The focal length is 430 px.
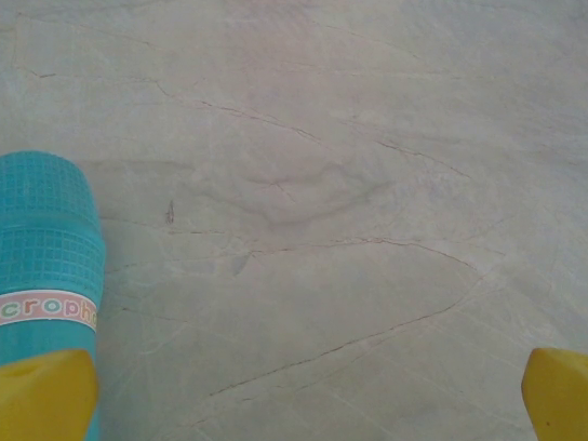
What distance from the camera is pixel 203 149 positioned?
0.719 feet

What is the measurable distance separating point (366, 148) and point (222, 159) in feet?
0.248

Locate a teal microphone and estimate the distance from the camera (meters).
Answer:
(34, 266), 0.131 meters

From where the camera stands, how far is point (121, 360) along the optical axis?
0.501ft

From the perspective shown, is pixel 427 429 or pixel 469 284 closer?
pixel 427 429

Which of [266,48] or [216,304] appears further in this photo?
[266,48]

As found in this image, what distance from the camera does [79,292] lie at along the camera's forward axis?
13.7 centimetres

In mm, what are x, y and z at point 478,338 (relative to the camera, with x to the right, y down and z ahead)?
(71, 45, 161)

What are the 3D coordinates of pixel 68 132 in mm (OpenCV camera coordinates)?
(-118, -46, 224)

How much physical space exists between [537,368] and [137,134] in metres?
0.205

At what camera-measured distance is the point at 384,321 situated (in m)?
0.164

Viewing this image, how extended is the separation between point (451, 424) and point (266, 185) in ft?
0.412

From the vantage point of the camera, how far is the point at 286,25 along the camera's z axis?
0.980 feet

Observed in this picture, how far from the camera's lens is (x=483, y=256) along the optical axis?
0.184 metres

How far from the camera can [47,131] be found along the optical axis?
22.4 cm

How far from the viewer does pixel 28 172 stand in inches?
5.90

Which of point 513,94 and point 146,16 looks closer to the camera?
point 513,94

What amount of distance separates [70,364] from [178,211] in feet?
0.351
